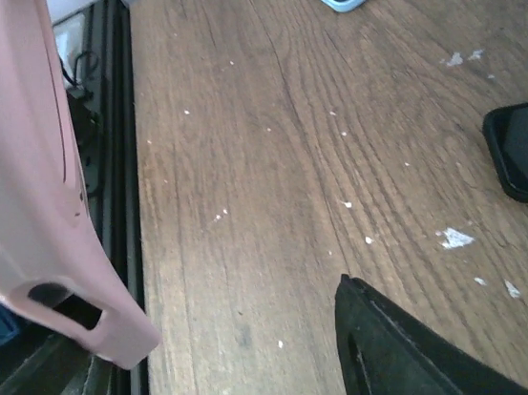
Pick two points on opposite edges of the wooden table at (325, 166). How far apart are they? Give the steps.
Physical span ≈ 32.8 cm
Opposite edges: (138, 166), (492, 166)
Span in pixels = 492 − 138 = 354 px
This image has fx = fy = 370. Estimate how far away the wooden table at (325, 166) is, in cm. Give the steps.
Depth = focal length × physical span / span in pixels = 370 × 32.8 / 354 = 34.3 cm
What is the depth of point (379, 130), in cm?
32.4
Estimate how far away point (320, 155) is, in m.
0.34
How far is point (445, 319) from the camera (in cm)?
24.2
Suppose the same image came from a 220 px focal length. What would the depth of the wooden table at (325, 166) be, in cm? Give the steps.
Depth = focal length × physical span / span in pixels = 220 × 32.8 / 354 = 20.4 cm
